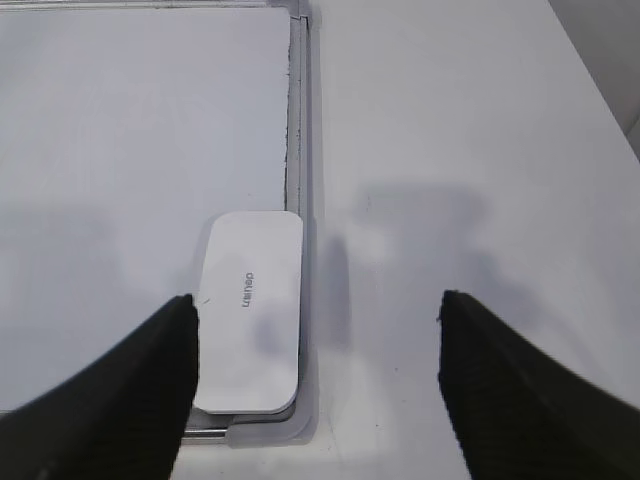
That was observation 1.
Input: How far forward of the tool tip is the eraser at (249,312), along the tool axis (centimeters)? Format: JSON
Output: {"result_cm": 13.7}
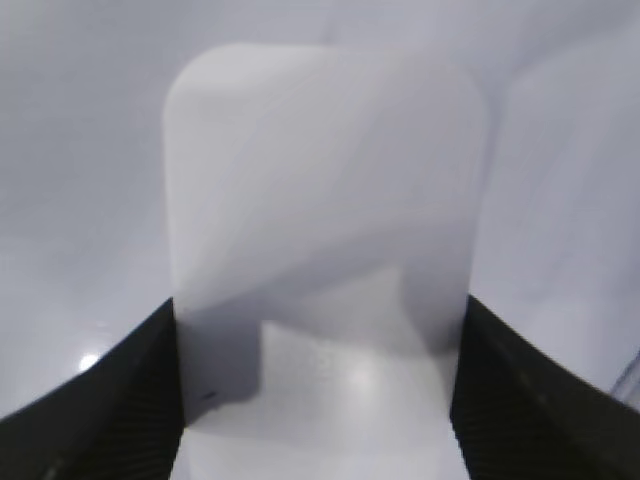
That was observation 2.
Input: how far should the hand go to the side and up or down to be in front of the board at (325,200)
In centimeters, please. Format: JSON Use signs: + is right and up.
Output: {"right_cm": 0.1, "up_cm": 3.8}
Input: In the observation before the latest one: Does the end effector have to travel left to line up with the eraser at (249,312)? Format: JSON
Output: {"result": true}
